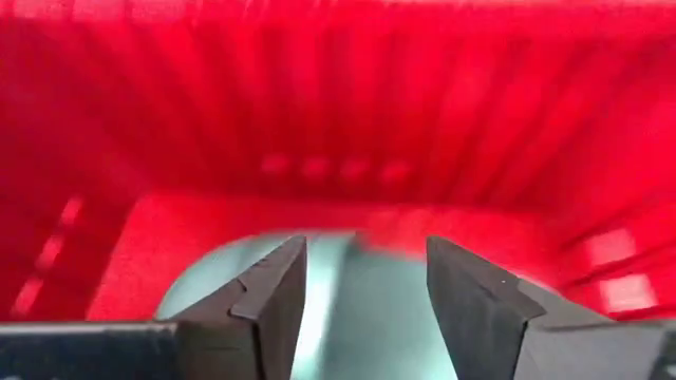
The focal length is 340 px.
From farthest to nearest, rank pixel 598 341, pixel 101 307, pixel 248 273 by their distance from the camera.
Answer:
1. pixel 101 307
2. pixel 248 273
3. pixel 598 341

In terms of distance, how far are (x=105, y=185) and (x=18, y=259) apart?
0.080 metres

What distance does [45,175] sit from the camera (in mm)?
224

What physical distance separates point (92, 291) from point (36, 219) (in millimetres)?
70

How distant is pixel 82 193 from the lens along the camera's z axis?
251 mm

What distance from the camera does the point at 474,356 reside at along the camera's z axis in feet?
0.250

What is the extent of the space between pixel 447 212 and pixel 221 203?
0.185 m

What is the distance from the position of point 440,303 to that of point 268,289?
0.049 meters

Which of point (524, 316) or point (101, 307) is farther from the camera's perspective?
point (101, 307)

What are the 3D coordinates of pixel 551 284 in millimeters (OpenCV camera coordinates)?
(148, 64, 237)

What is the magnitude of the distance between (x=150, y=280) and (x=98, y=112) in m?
0.128

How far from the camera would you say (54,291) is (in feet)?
0.744

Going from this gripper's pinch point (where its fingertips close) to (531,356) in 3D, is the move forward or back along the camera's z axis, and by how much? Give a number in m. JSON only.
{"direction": "back", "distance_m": 0.052}

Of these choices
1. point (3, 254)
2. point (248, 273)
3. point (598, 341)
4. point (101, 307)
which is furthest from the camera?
point (101, 307)

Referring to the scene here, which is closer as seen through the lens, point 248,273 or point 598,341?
point 598,341

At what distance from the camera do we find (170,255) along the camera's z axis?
0.273m

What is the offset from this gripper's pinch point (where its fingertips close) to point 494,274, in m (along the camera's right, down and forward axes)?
(0.025, 0.000, -0.033)

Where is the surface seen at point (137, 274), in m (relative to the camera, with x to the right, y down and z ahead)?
(-0.159, 0.064, 0.266)

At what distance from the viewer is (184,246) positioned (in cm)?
28.0

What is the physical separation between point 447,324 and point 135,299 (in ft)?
0.827

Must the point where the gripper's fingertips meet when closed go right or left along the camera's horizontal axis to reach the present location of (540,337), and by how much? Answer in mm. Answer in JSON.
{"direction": "right", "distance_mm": 23}

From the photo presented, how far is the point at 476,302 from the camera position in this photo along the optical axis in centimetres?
7.5

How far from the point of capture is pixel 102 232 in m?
0.267

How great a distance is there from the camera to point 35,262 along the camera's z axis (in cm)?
21.5

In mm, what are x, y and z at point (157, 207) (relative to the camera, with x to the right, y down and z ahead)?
(-158, 13, 294)

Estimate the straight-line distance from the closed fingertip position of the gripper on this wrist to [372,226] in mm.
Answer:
158

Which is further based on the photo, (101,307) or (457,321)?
(101,307)
